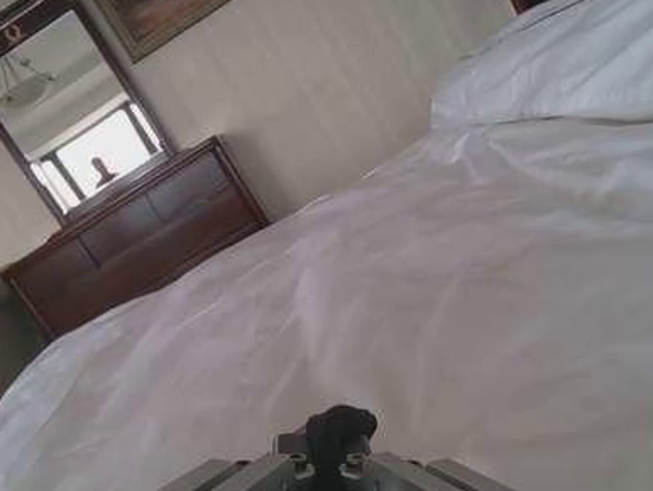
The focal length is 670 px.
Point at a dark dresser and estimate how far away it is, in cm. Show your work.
Position in the image: (188, 207)
Edges: (27, 304), (240, 178)
Apparent size = √((240 − 27)² + (304 − 178)²) = 247 px
Physical size ≈ 112.2 cm
Distance = focal length × physical size ÷ apparent size = 670 × 112.2 ÷ 247 = 304.3 cm
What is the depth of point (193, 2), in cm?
317.9
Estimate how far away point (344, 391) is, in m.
0.496
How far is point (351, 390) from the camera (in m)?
0.493
